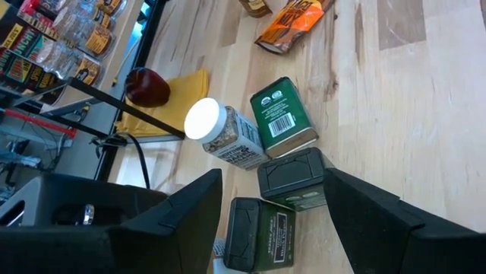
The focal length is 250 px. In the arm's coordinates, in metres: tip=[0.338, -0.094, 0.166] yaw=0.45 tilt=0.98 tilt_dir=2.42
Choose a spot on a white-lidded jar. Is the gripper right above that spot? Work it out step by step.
White-lidded jar: at (220, 130)
Where the gripper would land: (344, 233)
Gap right in the picture ≈ -0.078 m
Gap up in the picture ≈ 0.087 m
Picture right, in the arm's axes = (cos(yaw), sin(yaw)) = (cos(0.45), sin(0.45)) = (0.900, 0.435)
Picture up, in the arm's axes = (-sin(yaw), cos(yaw)) = (-0.435, 0.900)
Move = gap right * picture right + gap up * picture up = -0.078 * (0.900, 0.435) + 0.087 * (-0.435, 0.900) = (-0.108, 0.044) m
New position = tip + move = (0.338, -0.094) + (-0.108, 0.044) = (0.230, -0.050) m
Distance to move = sqrt((-0.108)^2 + 0.044^2) = 0.117 m
Lined up (within 0.02 m)? 0.117 >= 0.02, so no
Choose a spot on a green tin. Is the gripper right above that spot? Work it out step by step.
Green tin: at (282, 118)
Where the gripper would land: (344, 233)
Gap right in the picture ≈ -0.035 m
Gap up in the picture ≈ 0.121 m
Picture right, in the arm's axes = (cos(yaw), sin(yaw)) = (cos(0.45), sin(0.45)) = (0.900, 0.435)
Picture up, in the arm's axes = (-sin(yaw), cos(yaw)) = (-0.435, 0.900)
Move = gap right * picture right + gap up * picture up = -0.035 * (0.900, 0.435) + 0.121 * (-0.435, 0.900) = (-0.084, 0.094) m
New position = tip + move = (0.338, -0.094) + (-0.084, 0.094) = (0.254, 0.000) m
Distance to move = sqrt((-0.084)^2 + 0.094^2) = 0.126 m
Lined up (within 0.02 m)? 0.126 >= 0.02, so no
